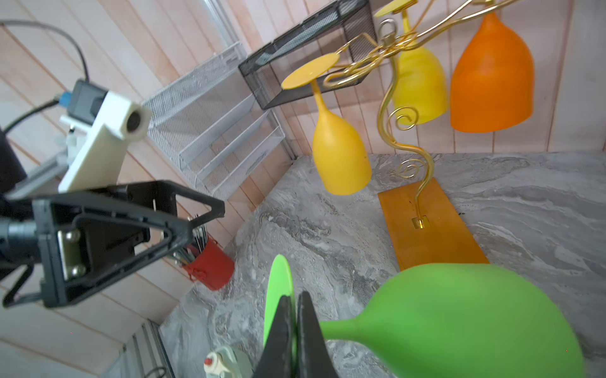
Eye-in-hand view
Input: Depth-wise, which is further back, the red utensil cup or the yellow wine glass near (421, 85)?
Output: The more distant is the red utensil cup.
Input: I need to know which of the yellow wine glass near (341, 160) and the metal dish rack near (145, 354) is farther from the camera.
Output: My answer is the metal dish rack.
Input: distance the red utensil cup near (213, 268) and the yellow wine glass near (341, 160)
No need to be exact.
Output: About 17 inches.
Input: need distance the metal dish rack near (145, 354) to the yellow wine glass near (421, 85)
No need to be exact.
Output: About 32 inches.
